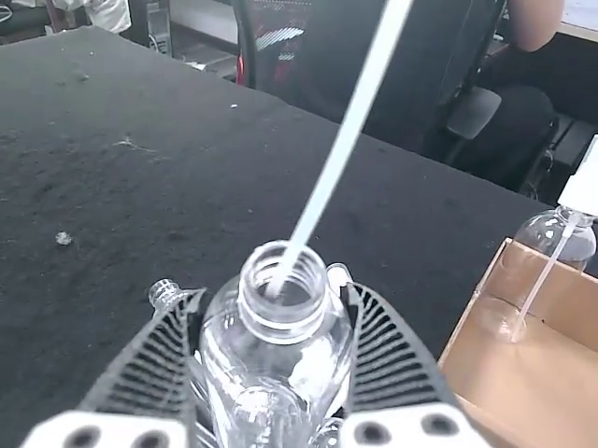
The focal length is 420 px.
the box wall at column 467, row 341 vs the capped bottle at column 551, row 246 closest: capped bottle
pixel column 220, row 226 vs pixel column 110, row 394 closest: pixel column 110, row 394
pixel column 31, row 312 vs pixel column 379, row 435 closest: pixel column 379, row 435
